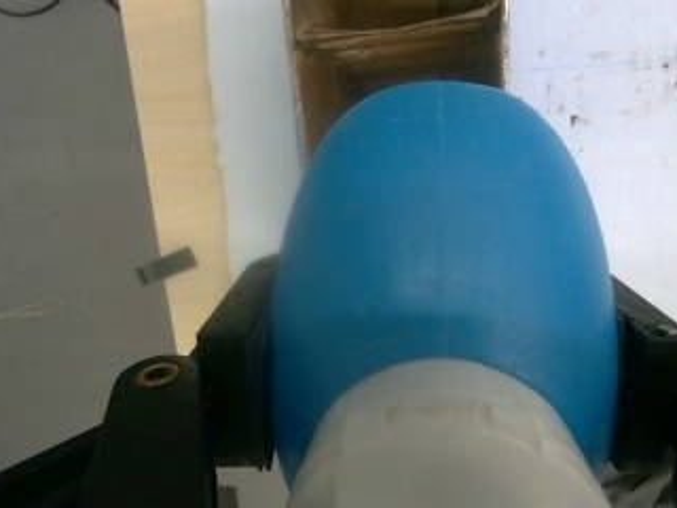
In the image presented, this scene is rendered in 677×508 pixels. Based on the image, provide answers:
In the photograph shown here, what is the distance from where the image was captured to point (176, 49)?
42.1cm

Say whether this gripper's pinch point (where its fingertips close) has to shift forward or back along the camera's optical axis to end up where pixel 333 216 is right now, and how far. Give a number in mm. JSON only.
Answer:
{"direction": "back", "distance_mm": 36}

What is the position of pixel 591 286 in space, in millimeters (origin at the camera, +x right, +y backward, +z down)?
(41, -72, 5)

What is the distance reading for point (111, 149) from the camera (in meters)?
1.15

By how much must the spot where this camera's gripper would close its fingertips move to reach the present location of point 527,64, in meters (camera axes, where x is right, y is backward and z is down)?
(0.132, -0.241, -0.158)

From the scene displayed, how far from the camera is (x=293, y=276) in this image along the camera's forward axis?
7.8 cm

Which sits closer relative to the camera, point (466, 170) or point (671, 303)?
point (466, 170)

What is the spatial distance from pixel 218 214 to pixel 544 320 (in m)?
0.41

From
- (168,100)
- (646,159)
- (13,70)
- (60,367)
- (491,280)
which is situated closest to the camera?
(491,280)

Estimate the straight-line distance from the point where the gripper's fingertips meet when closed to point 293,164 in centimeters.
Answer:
31.7

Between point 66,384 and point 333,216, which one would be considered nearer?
point 333,216

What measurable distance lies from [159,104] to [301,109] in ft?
0.85

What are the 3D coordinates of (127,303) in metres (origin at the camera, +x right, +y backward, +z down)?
(-0.541, -1.228, 0.129)

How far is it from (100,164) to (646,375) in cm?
128.0

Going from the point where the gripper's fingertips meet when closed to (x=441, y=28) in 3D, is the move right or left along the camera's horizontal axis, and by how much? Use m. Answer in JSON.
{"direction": "right", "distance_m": 0.033}

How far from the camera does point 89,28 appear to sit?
1104mm

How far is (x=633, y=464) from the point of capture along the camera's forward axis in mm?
75

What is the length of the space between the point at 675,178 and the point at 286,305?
39.7 cm

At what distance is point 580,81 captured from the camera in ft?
1.14

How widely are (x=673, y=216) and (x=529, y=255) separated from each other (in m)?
0.38

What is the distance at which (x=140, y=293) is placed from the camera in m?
1.22

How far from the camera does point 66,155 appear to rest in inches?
46.24

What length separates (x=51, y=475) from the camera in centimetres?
6.6

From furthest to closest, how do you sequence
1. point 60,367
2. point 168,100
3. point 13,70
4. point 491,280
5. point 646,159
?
point 60,367 > point 13,70 > point 168,100 > point 646,159 > point 491,280

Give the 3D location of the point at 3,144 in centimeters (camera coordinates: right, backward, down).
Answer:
(-83.3, -120.4, -27.2)

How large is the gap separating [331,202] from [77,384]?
1.48 meters

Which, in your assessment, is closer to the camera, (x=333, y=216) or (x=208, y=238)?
(x=333, y=216)
